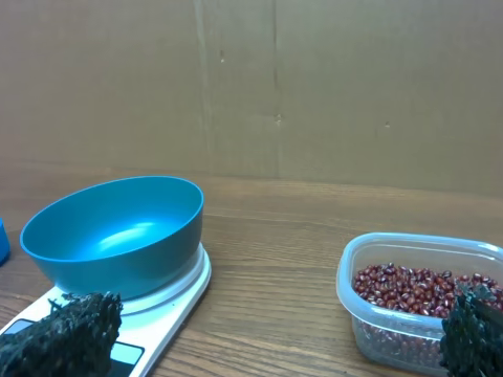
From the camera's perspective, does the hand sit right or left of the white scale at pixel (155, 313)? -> right
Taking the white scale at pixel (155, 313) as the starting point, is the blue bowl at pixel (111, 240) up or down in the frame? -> up
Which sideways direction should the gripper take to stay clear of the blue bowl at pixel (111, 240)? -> right
